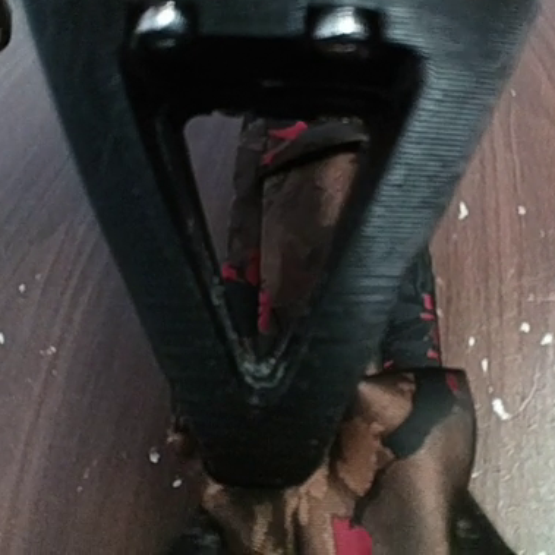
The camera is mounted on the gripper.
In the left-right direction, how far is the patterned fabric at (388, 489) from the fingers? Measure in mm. right: 8 millimetres
